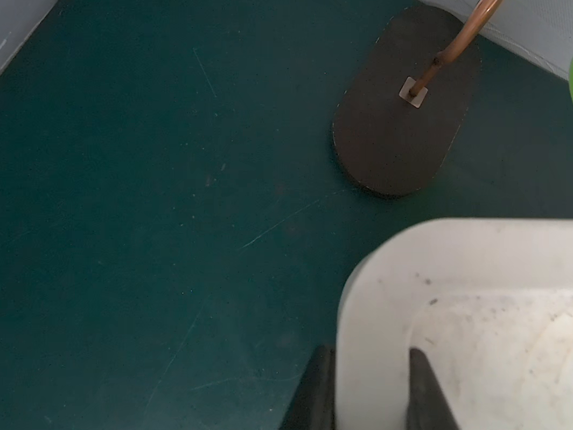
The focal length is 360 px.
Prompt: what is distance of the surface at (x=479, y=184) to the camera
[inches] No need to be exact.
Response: 14 inches

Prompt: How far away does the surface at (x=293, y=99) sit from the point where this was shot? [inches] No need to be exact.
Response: 14 inches

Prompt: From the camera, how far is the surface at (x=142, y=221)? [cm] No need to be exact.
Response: 35 centimeters

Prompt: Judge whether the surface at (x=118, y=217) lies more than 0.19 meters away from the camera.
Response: yes

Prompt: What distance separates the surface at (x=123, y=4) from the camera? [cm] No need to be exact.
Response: 38 centimeters

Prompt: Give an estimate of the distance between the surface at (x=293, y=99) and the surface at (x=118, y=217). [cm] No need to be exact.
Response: 18 centimeters

